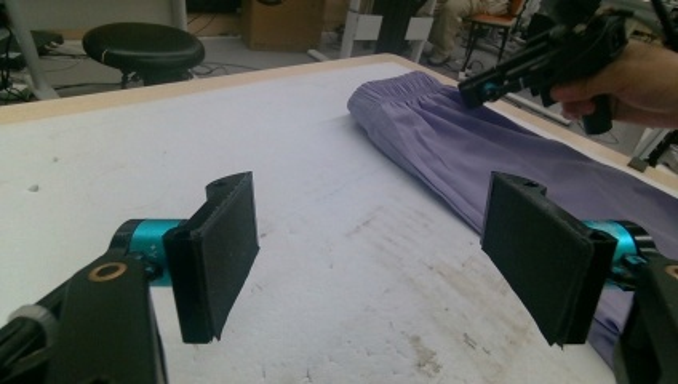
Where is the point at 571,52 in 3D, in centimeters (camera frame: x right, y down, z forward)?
(20.8, -12.5, 30.8)

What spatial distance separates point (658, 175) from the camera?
45.5cm

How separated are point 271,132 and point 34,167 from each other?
0.177 meters

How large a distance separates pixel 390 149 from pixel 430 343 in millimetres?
189

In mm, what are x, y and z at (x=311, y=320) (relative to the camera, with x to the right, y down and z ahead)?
(-15, 69, 184)

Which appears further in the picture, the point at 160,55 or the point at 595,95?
the point at 160,55

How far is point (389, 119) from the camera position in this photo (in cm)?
33.1

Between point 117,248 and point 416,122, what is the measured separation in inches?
12.04

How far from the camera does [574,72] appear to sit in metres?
0.311

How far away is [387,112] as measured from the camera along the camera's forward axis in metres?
0.334

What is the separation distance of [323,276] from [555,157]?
0.939ft

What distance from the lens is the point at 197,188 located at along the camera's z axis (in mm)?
250

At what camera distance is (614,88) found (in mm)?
311

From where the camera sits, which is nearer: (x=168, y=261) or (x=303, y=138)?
(x=168, y=261)

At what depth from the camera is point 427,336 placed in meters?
0.190

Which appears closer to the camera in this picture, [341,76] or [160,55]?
[341,76]

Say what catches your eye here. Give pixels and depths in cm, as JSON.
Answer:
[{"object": "shorts", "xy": [480, 151], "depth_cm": 35.2}]

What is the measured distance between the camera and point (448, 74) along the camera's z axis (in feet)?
9.027
